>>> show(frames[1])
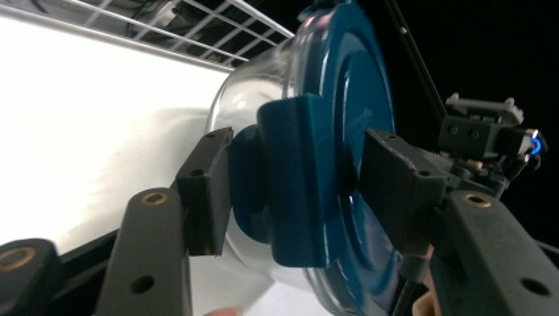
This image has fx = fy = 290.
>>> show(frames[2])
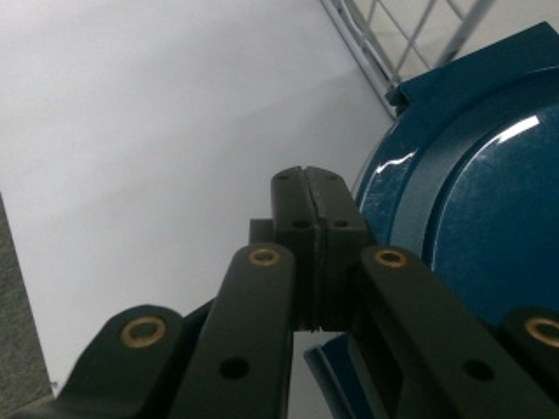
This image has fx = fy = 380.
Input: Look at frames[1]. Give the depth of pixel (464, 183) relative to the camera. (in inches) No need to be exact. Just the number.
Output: 7
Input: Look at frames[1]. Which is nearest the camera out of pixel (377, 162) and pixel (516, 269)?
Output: pixel (516, 269)
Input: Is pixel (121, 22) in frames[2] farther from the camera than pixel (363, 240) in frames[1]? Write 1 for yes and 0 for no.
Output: 1
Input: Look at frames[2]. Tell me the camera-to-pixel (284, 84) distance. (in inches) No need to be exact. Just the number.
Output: 7
